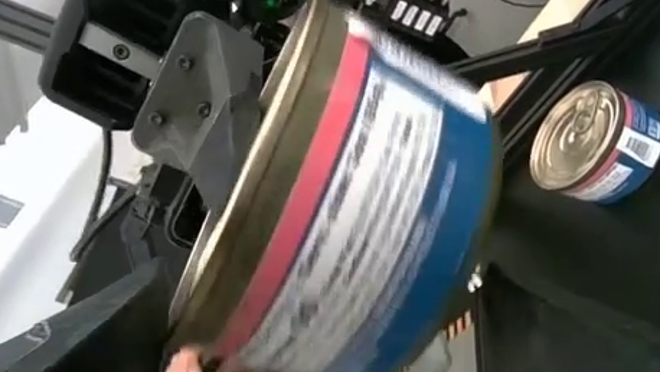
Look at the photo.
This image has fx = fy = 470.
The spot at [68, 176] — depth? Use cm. 299.4 cm
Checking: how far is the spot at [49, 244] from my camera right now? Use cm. 282.4 cm
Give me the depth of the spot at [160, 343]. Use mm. 93 mm
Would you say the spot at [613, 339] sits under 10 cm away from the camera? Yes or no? yes
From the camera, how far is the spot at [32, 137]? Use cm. 305.4 cm
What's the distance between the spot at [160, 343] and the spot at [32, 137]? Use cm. 359.1 cm
